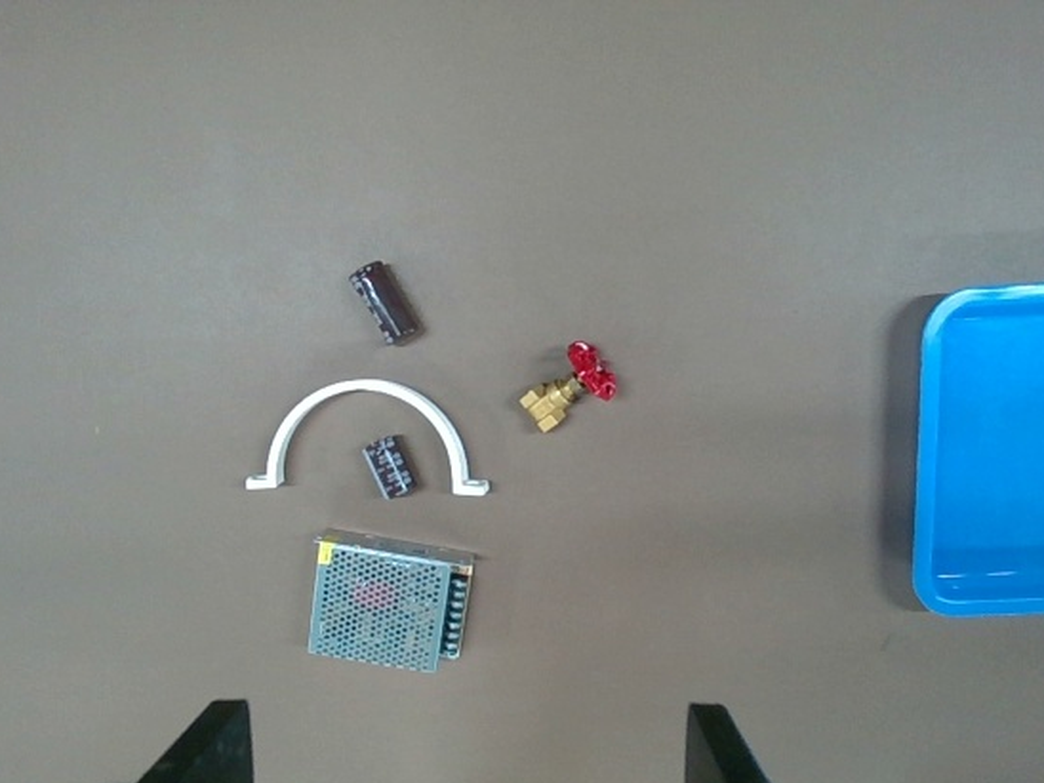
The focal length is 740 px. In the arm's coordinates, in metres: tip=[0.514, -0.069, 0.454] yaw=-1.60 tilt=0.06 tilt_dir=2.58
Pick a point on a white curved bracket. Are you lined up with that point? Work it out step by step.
White curved bracket: pixel (460, 471)
Spot straight below the gripper: (520, 461)
Error right in the picture: about -0.049 m
Error up in the picture: about -0.005 m
Picture right, in the arm's axes = (cos(yaw), sin(yaw)) = (cos(-1.60), sin(-1.60)) = (-0.029, -1.000)
Picture up, in the arm's axes = (-sin(yaw), cos(yaw)) = (1.000, -0.029)
Move = error right * picture right + error up * picture up = -0.049 * (-0.029, -1.000) + (-0.005) * (1.000, -0.029) = (-0.004, 0.049) m
Goal = tip + move = (0.514, -0.069) + (-0.004, 0.049) = (0.510, -0.020) m
Distance to move = sqrt((-0.004)^2 + 0.049^2) = 0.049 m
Lined up (within 0.02 m)? 0.049 >= 0.02, so no
